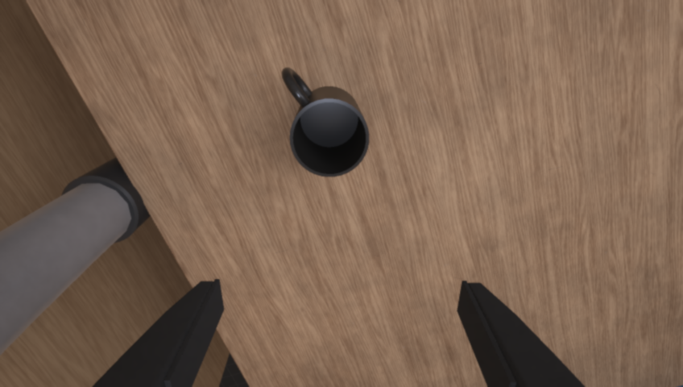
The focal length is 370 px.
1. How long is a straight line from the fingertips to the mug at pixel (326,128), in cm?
Estimated at 32.1 centimetres.
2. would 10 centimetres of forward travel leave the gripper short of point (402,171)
yes
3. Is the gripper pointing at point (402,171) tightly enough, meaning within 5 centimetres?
no
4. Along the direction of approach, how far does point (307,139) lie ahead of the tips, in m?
About 0.306 metres along the axis.
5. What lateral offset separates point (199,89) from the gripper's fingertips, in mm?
For point (199,89): 160 millimetres left.
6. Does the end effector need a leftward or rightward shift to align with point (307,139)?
From what I can see, left.
